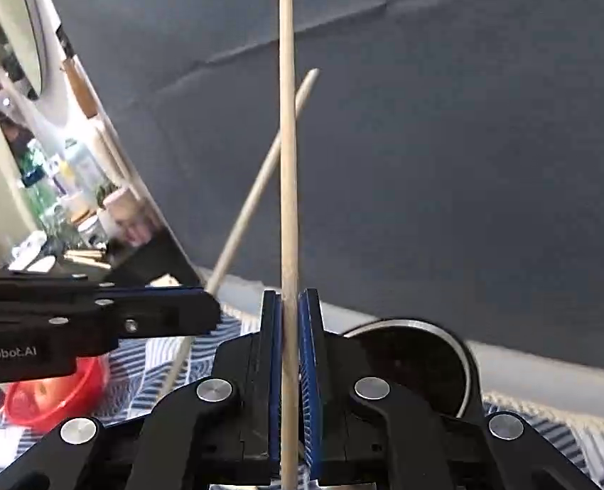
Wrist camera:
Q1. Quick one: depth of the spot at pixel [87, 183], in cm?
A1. 81.9

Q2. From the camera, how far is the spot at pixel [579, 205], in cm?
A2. 22.9

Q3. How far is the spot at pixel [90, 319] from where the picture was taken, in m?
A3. 0.141

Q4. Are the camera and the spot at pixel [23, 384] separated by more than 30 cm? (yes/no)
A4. Yes

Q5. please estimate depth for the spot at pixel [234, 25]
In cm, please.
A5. 32.9

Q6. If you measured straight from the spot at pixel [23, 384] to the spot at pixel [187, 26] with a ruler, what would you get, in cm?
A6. 53.9

